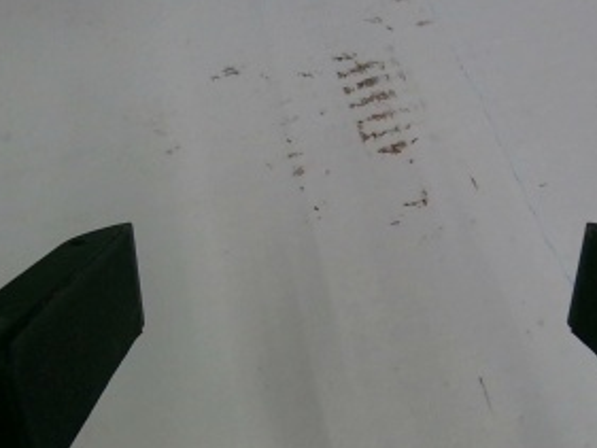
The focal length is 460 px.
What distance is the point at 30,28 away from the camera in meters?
0.270

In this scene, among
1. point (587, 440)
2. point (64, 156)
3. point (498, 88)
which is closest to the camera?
point (587, 440)

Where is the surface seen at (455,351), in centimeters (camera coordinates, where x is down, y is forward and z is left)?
(6.0, 21.6, -7.4)

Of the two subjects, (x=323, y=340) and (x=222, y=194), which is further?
(x=222, y=194)

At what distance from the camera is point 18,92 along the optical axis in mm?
255

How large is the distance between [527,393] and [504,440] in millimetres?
24

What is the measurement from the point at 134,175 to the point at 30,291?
0.180 meters

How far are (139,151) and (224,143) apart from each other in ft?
0.146

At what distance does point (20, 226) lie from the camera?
0.750ft

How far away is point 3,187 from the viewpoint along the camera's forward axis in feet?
0.772

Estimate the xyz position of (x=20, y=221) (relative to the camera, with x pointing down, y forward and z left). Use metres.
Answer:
(-0.001, 0.229, 0.136)

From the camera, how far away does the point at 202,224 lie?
0.233m

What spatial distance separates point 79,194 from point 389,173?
6.32 inches

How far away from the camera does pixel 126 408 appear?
0.664 feet

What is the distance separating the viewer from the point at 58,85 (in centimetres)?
25.7

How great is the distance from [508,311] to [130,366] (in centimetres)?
18.0

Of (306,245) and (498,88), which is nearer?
(306,245)

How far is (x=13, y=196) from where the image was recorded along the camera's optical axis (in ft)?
0.767

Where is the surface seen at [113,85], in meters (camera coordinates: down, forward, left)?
(-0.077, 0.259, 0.103)

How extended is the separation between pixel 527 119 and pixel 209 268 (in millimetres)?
199

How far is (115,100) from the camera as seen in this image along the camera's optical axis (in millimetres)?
256

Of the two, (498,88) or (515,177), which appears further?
(498,88)

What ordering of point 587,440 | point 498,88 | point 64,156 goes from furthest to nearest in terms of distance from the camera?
point 498,88
point 64,156
point 587,440
